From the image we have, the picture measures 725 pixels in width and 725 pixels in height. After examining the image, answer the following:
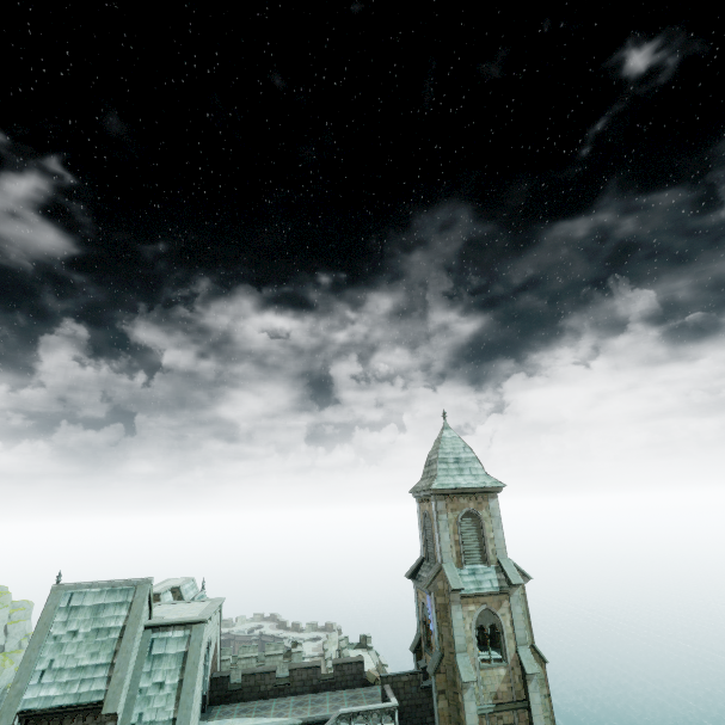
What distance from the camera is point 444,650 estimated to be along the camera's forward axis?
2397 cm

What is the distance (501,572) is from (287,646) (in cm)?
5369

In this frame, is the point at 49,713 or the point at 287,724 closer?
the point at 49,713

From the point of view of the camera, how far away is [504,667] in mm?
23412

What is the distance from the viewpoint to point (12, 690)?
1923 cm

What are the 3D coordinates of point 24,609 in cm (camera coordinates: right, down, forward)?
(-6014, 4564, 6701)

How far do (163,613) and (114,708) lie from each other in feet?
20.7

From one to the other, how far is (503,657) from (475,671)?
2.04 metres

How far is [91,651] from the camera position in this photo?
68.5 feet

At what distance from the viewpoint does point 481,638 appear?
1132 inches

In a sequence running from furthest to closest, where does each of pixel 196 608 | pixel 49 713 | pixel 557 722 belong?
pixel 557 722 > pixel 196 608 > pixel 49 713

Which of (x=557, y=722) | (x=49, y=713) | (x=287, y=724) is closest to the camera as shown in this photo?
(x=49, y=713)

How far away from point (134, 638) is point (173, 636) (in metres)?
2.33

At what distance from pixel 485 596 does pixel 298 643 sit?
31.1 meters

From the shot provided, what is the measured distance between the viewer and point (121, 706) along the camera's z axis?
19.7 m

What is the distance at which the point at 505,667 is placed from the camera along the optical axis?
23412mm

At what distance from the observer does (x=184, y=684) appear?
836 inches

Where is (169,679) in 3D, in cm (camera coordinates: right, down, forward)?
(-1107, 1867, 2148)

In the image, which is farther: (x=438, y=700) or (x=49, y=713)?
(x=438, y=700)

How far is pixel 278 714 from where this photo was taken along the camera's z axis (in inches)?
940

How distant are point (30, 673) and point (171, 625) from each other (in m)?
6.69

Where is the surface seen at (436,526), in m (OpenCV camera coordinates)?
(5.34, 12.34, 27.06)

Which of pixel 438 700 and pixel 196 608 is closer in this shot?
pixel 438 700
